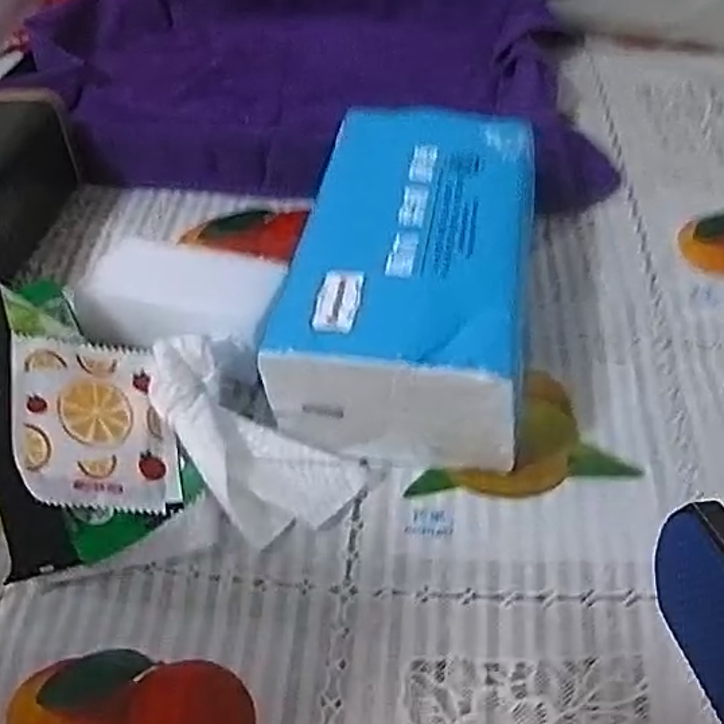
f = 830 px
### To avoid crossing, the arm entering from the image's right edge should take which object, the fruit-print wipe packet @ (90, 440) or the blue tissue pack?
the blue tissue pack

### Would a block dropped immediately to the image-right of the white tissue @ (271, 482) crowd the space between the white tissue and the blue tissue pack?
yes

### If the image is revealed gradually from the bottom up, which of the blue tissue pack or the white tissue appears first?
the white tissue

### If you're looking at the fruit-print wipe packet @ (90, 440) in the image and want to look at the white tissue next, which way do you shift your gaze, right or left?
right

